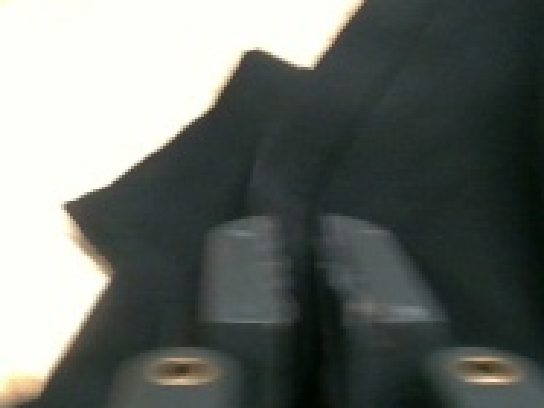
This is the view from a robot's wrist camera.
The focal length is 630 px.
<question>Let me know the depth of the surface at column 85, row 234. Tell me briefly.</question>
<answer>It's 12.3 centimeters away.</answer>
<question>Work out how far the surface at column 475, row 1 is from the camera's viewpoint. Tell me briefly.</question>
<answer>Looks like 17.1 centimeters.</answer>
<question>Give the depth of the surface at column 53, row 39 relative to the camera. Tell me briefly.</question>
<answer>I'd say 16.6 centimeters.</answer>
